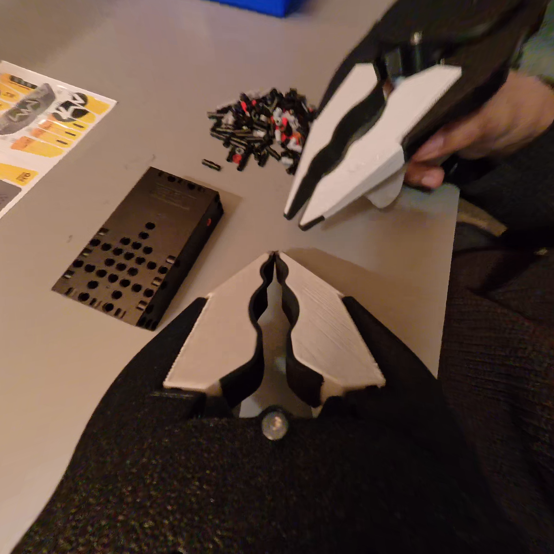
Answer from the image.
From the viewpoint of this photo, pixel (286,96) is 24 centimetres away.
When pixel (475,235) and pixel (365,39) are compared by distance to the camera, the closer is pixel (365,39).
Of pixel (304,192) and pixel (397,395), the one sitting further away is pixel (304,192).
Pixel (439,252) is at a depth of 19 centimetres.
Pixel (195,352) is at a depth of 7 centimetres.
